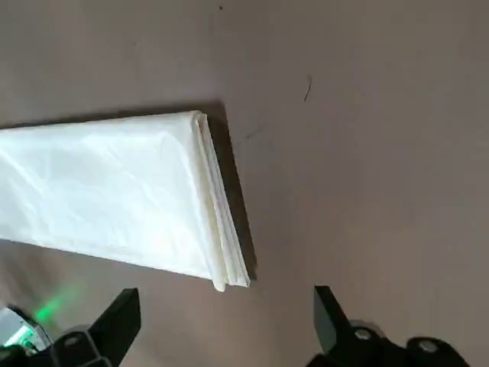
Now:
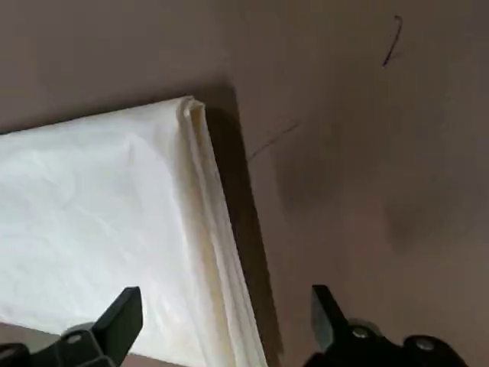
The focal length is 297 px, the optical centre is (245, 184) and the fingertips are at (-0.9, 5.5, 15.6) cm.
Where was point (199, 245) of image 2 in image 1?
[203, 197]
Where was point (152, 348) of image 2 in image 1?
[175, 265]
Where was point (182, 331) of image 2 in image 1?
[194, 254]
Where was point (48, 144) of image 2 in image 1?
[110, 132]
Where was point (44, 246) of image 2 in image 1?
[103, 199]
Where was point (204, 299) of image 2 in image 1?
[207, 231]
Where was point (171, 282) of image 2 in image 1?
[187, 222]
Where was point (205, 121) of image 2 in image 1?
[207, 125]
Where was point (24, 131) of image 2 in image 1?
[92, 122]
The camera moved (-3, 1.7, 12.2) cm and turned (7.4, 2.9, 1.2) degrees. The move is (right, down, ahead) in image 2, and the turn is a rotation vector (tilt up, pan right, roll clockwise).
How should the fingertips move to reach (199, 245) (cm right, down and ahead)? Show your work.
In image 1: (203, 197)
Lens distortion: small, but there's too little parallax to triangulate reliably
Estimated depth ~ 18.8 cm
Right of the camera = (x - centre x) * depth / focal length = (199 - 245) * 18.8 / 297 = -2.9 cm
Down from the camera = (y - centre y) * depth / focal length = (245 - 184) * 18.8 / 297 = 3.9 cm
Offset = (right, down, depth) - fingertips = (-2.9, 3.9, 18.8) - (-0.9, 5.5, 15.6) = (-2.0, -1.6, 3.2) cm
If I closed now, would that point be between the fingertips? no
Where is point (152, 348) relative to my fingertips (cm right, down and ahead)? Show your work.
In image 1: (175, 265)
Lens distortion: small
Without the rotation = (175, 265) rotated by (-7.4, -2.9, -1.2) degrees = (158, 311)
Shift in y = 311 - 348 = -37 px
Pixels from centre = 311 - 184 = 127 px
Depth = (focal length * move down - pixels from centre * move ahead) / shift = (297 * 1.7 - 127 * 12.2) / (-37) = (504.9 - 1549.4) / (-37) = -1044.5 / (-37) = 28.2 cm
Right of the camera = (x - centre x) * depth / focal length = (152 - 245) * 28.2 / 297 = -8.8 cm
Down from the camera = (y - centre y) * depth / focal length = (348 - 184) * 28.2 / 297 = 15.6 cm
Offset = (right, down, depth) - fingertips = (-8.8, 15.6, 28.2) - (-0.9, 5.5, 15.6) = (-7.9, 10.1, 12.6) cm
If I closed now, would that point be between the fingertips? no
